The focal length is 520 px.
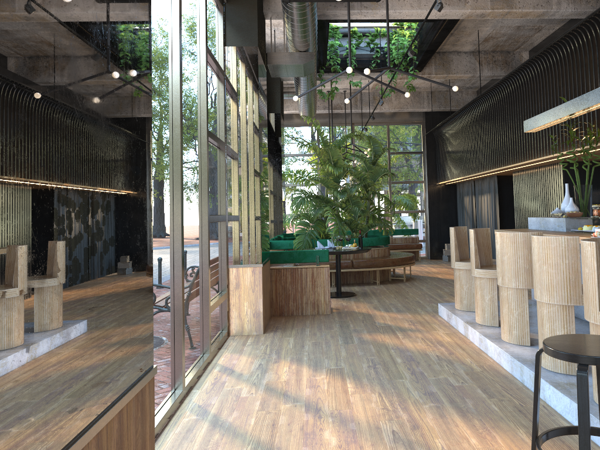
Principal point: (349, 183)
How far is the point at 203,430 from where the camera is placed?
10.6 ft

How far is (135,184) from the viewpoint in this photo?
1790mm

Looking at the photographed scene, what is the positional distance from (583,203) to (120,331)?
18.1 ft

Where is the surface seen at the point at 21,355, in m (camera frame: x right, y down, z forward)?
(-0.68, 0.36, 1.08)

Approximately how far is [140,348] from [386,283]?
801 cm

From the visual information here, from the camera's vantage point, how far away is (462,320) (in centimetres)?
554

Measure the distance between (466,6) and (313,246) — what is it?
5048mm

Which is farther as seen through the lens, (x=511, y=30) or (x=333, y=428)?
(x=511, y=30)

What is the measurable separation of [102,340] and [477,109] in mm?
9815

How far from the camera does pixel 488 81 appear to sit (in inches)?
504

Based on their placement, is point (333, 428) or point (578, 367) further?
point (333, 428)

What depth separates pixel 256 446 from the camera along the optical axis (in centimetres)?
300

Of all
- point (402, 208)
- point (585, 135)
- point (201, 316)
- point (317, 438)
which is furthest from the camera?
point (402, 208)

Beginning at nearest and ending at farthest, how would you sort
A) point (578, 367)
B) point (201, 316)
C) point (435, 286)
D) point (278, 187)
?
point (578, 367)
point (201, 316)
point (435, 286)
point (278, 187)

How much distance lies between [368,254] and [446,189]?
5.03 m

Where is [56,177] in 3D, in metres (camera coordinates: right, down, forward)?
(-0.70, -0.01, 1.24)

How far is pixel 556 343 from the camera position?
2.40 metres

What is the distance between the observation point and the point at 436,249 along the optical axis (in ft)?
46.2

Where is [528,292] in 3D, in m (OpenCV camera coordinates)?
(2.80, 1.71, 8.13)

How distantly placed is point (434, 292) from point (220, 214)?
4132 millimetres

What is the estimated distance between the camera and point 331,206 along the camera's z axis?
9.95m

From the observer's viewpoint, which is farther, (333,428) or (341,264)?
(341,264)

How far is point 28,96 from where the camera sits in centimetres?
113
